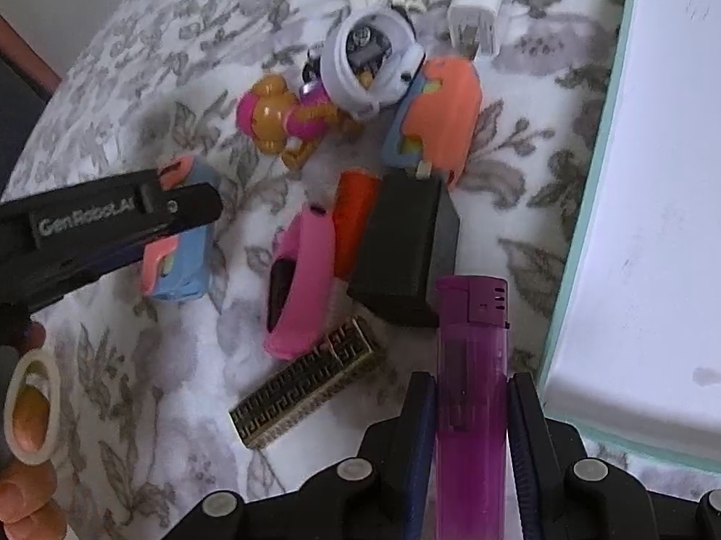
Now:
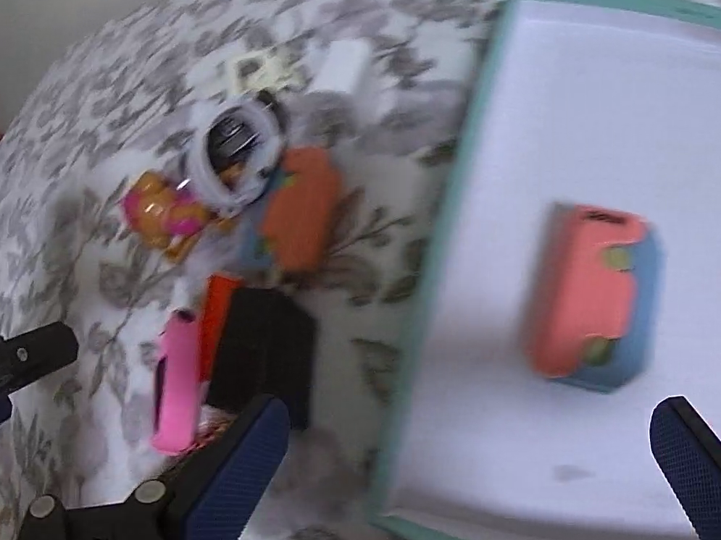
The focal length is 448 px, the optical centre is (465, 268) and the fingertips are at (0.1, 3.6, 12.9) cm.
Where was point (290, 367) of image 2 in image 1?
[441, 260]
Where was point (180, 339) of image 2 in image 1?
[313, 232]
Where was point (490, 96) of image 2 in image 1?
[629, 28]
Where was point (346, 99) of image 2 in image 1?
[488, 17]
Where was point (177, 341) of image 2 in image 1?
[310, 234]
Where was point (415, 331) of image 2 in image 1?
[582, 222]
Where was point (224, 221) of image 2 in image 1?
[353, 125]
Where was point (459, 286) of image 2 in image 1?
[607, 194]
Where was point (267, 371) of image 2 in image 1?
[422, 261]
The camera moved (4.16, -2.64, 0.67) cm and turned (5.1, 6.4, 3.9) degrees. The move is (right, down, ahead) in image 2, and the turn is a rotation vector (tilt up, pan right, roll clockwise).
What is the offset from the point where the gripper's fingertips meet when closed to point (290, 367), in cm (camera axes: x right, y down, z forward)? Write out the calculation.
Match in image 1: (441, 260)
Lens distortion: too large to triangulate
Depth ≈ 16.5 cm
Right of the camera ≈ -6.9 cm
Down from the camera ≈ 4.0 cm
Offset = (right, down, depth) - fingertips = (-6.9, 4.0, 16.5) - (0.1, 3.6, 12.9) = (-7.0, 0.4, 3.6) cm
If I closed now, would that point be between the fingertips? no
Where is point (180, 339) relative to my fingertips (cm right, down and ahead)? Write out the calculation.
Match in image 1: (313, 232)
Lens distortion: too large to triangulate
Depth ≈ 16.4 cm
Right of the camera ≈ -12.4 cm
Down from the camera ≈ 3.1 cm
Offset = (right, down, depth) - fingertips = (-12.4, 3.1, 16.4) - (0.1, 3.6, 12.9) = (-12.5, -0.5, 3.5) cm
If I closed now, would that point be between the fingertips? no
